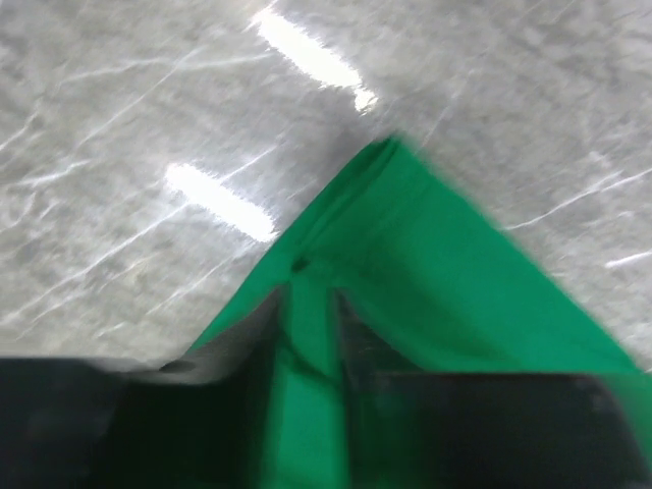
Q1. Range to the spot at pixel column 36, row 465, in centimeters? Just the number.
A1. 2.9

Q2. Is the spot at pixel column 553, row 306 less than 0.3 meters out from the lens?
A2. yes

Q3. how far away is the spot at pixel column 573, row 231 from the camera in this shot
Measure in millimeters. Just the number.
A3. 206

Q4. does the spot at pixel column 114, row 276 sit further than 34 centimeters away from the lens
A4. no

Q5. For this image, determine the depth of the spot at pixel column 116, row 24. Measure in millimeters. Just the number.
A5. 174

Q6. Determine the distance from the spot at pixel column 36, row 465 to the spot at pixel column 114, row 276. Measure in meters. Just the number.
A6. 0.205

